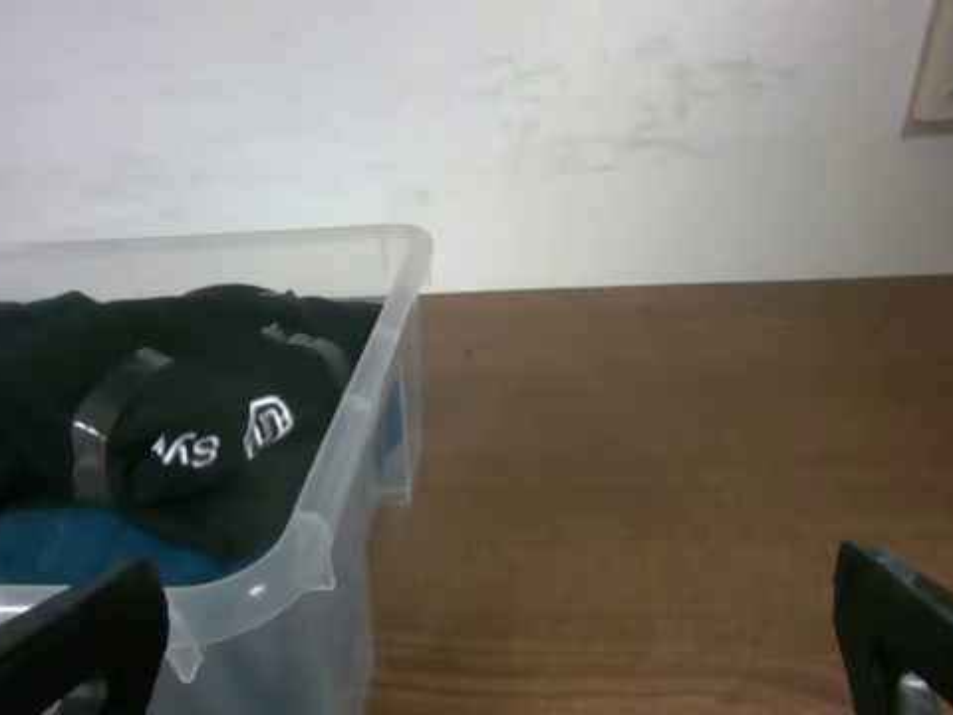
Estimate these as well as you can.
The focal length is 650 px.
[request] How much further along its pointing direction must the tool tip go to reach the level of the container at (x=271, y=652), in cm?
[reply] 7.1 cm more.
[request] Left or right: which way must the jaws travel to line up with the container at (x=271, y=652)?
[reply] Pretty sure it's left.
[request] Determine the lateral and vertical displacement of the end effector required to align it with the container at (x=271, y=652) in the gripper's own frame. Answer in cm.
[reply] It's 6.3 cm left and 9.6 cm down.
